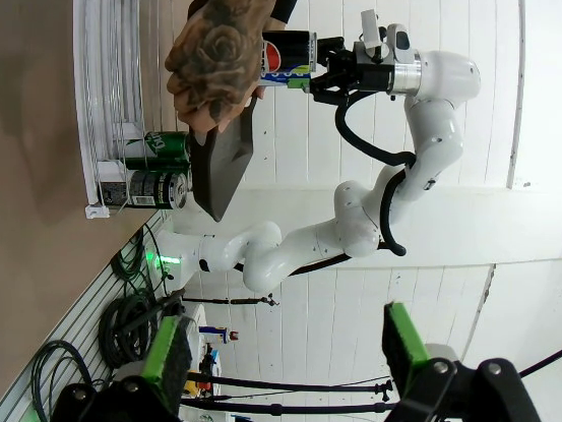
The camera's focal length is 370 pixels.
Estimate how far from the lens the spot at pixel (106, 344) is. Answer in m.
0.76
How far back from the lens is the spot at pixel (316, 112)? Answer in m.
2.06
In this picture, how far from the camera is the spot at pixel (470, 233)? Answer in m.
2.29
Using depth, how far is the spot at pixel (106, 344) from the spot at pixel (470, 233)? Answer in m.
2.30
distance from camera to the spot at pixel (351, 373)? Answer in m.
2.86
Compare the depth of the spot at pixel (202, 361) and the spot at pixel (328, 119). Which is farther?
spot at pixel (328, 119)
